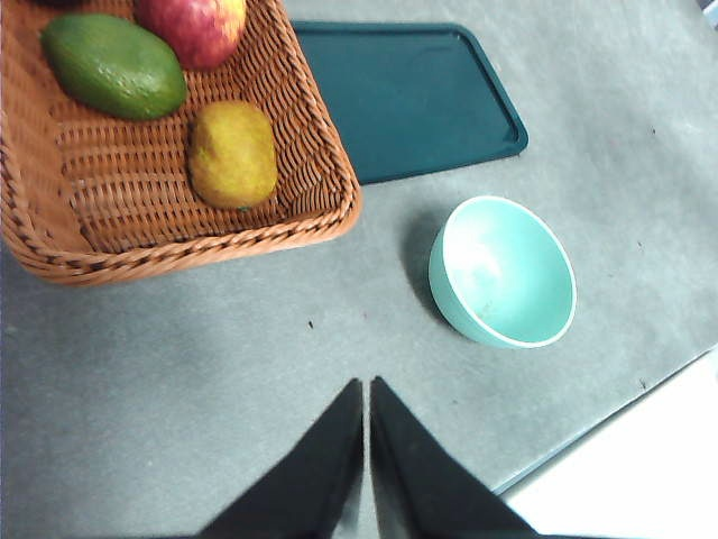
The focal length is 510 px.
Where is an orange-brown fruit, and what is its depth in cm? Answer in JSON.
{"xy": [232, 153], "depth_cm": 31.3}
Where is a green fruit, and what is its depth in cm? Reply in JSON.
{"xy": [116, 66], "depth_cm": 30.0}
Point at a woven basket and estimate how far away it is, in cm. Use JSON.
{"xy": [67, 191], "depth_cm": 30.3}
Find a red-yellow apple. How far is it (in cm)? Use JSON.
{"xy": [193, 25], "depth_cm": 32.9}
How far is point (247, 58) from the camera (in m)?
0.381
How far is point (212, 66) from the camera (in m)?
0.366
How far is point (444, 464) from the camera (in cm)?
8.3
